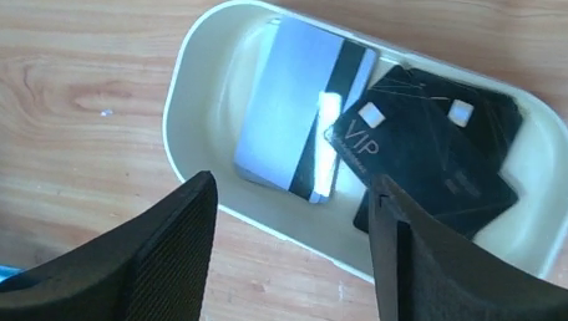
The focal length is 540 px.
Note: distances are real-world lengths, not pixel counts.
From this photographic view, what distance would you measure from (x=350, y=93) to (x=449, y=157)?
0.189 ft

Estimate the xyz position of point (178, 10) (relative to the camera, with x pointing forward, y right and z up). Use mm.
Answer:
(309, -61, 88)

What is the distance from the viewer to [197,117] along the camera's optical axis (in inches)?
11.55

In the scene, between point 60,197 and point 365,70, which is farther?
point 60,197

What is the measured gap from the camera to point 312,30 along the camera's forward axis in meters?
0.270

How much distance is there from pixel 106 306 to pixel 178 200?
4.7 cm

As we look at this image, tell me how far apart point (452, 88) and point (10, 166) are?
30.5 cm

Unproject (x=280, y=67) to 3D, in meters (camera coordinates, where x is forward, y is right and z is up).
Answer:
(0.281, -0.001, 0.049)

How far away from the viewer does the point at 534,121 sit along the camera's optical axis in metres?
0.235

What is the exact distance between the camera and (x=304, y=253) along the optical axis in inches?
11.92

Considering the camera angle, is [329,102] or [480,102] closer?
[480,102]

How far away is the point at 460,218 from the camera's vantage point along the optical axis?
0.836 feet

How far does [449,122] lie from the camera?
0.250m

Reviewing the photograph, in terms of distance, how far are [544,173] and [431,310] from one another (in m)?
0.195

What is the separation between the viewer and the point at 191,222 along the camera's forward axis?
0.390ft

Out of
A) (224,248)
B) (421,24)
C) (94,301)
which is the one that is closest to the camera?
(94,301)

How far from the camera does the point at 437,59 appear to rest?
234 mm
